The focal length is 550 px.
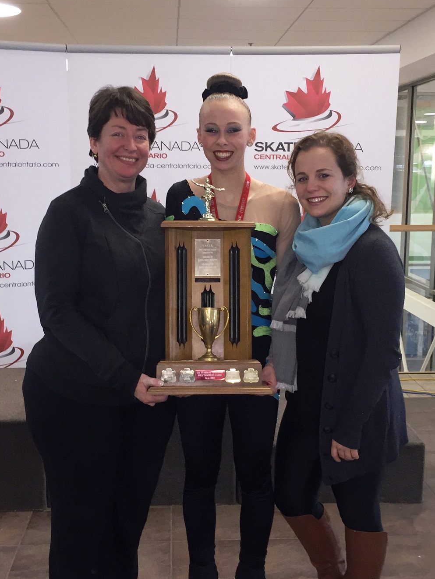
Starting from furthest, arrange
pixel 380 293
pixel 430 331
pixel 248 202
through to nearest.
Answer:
1. pixel 430 331
2. pixel 248 202
3. pixel 380 293

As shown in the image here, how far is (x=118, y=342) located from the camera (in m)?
1.51

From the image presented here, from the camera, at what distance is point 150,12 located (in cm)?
546

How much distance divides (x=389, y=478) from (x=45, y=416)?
1.72 m

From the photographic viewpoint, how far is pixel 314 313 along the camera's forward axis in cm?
156

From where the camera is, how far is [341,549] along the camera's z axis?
7.28 feet

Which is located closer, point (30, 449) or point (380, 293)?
point (380, 293)

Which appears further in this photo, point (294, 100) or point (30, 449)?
point (294, 100)

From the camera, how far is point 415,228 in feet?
14.8

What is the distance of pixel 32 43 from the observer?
3.29 m

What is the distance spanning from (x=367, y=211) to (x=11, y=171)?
2.66 m

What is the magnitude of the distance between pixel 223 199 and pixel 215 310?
37 cm

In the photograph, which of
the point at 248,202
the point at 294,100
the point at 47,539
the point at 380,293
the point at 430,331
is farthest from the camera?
the point at 430,331

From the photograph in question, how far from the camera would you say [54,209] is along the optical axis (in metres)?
1.45

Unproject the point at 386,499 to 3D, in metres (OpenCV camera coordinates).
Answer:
(0.79, 0.98, 2.56)

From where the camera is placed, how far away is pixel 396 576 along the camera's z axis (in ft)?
6.73

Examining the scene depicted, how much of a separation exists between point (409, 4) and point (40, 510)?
215 inches

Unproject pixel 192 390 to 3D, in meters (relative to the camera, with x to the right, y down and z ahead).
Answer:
(-0.07, 0.28, 1.51)

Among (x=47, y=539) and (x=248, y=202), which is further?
(x=47, y=539)

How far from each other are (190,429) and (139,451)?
17 cm

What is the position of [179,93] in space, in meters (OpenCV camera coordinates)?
(-0.24, -1.24, 3.44)

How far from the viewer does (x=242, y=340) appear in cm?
171

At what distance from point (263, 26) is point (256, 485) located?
5.59 m
